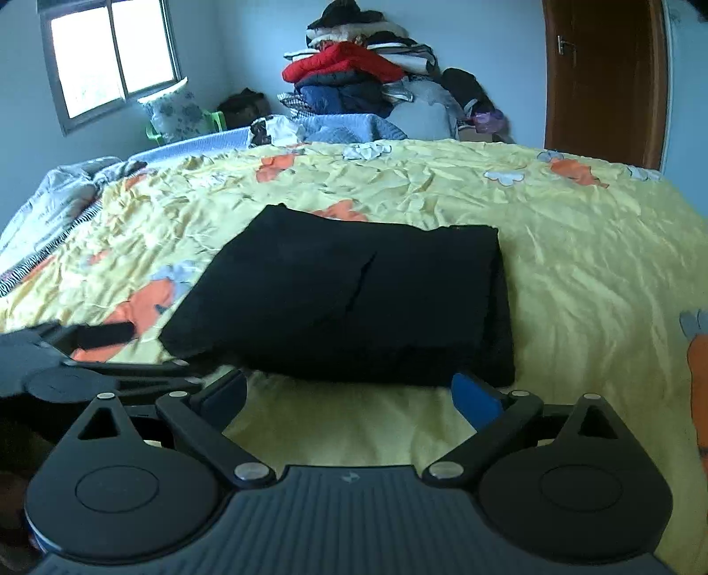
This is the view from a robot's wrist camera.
The distance from the camera to point <202, 105> is 2209 mm.
Measured from the camera, point <485, 341> is 195 mm away.
Straight-line distance, point <153, 409> to point <367, 72>: 1919 mm.
